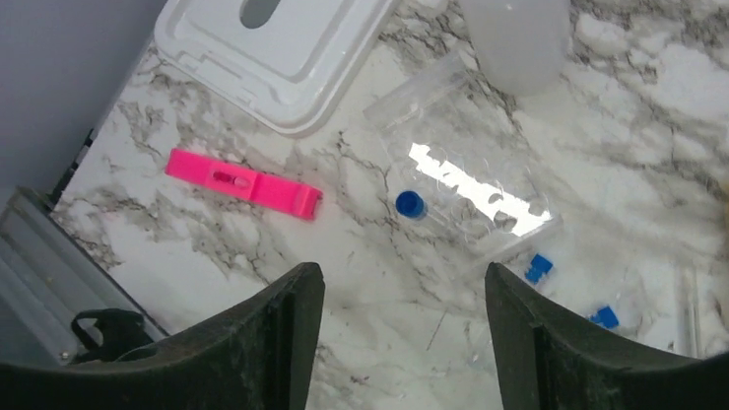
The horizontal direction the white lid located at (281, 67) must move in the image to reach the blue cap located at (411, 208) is right.
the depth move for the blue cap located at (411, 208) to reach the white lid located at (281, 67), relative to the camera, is farther
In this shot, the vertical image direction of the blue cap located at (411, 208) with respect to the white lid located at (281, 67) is down.
